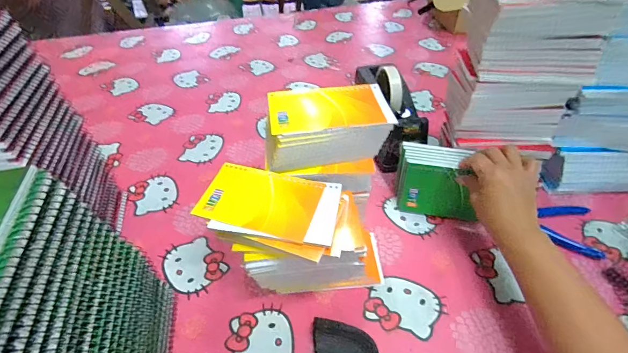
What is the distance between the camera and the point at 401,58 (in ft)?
2.85

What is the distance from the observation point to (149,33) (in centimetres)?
99.0

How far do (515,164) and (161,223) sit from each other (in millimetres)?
481

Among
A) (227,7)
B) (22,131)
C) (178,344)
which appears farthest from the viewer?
(227,7)

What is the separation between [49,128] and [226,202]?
0.21 metres

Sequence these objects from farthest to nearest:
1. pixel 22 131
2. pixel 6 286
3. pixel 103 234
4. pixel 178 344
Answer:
pixel 178 344 → pixel 22 131 → pixel 103 234 → pixel 6 286

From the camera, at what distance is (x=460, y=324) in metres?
0.40

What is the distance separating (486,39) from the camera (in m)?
0.39

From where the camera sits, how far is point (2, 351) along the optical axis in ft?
0.56

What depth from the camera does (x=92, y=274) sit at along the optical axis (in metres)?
0.26

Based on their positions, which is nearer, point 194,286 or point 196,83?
point 194,286

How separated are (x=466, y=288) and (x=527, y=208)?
0.12 metres

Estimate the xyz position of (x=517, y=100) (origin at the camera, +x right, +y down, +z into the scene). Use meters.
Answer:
(0.266, -0.100, 0.447)

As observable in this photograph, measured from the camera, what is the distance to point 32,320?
193 mm

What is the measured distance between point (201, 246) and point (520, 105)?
0.47 m

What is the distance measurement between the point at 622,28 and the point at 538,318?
1.116ft

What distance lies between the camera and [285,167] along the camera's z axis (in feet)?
1.32

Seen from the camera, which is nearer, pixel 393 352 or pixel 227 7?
pixel 393 352

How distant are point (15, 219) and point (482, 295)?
0.46 m

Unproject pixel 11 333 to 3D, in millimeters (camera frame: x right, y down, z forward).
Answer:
(-158, 82, 178)

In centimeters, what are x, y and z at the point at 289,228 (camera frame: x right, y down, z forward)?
(-2.5, 5.4, 35.7)

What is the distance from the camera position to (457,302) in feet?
1.35

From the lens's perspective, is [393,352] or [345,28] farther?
[345,28]
